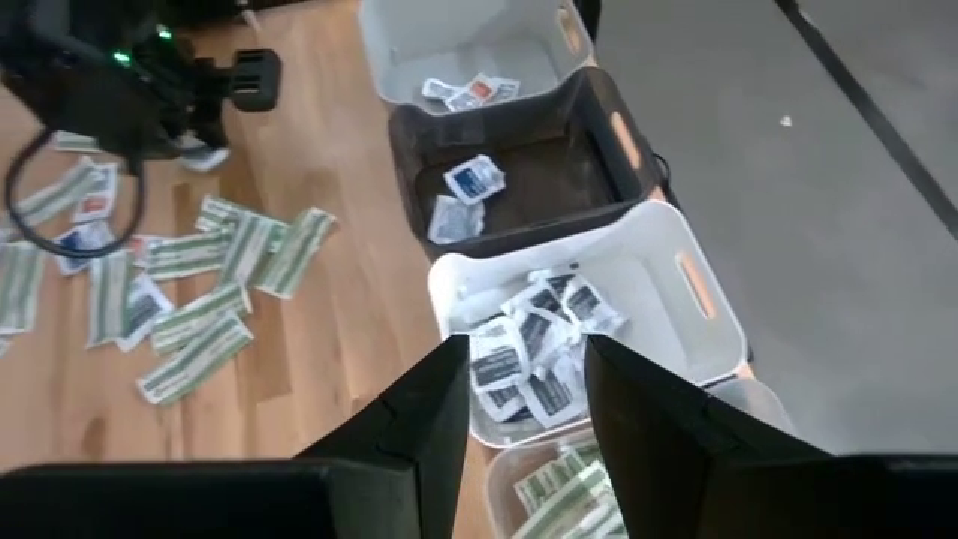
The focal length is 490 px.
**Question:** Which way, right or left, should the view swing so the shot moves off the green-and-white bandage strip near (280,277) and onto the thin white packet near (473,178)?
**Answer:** Right.

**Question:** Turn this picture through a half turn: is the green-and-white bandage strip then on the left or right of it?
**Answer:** Right.

